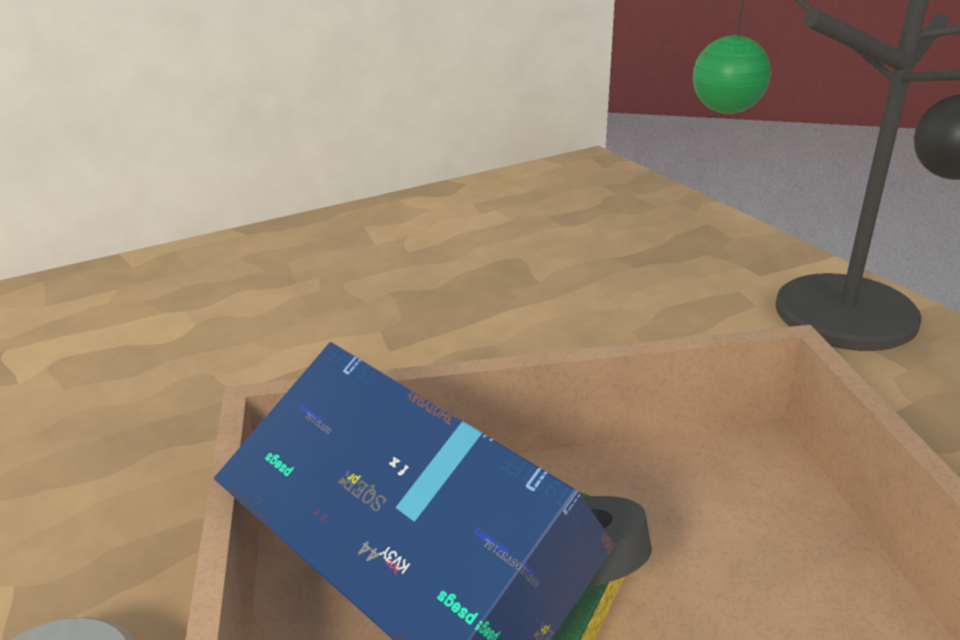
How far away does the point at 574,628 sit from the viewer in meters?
0.428

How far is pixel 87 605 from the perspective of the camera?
490mm

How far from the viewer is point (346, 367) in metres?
0.455

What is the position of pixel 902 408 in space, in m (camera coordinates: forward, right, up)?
(0.638, 0.315, -0.066)

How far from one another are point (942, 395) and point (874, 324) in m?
0.086

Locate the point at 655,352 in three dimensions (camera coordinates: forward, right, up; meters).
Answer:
(0.572, 0.117, -0.022)

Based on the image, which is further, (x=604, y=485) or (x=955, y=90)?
(x=955, y=90)

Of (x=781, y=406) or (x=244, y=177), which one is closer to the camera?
(x=781, y=406)

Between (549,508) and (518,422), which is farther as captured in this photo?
(518,422)

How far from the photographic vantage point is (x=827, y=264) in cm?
84.1

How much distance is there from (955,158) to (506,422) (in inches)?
13.43

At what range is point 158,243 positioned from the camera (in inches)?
35.61

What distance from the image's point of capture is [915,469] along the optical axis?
1.559 ft

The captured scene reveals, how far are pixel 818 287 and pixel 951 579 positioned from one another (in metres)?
0.363

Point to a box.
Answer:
(415, 509)

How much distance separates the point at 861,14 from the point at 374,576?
3316 millimetres

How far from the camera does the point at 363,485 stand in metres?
0.407

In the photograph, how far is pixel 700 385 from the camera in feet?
1.943
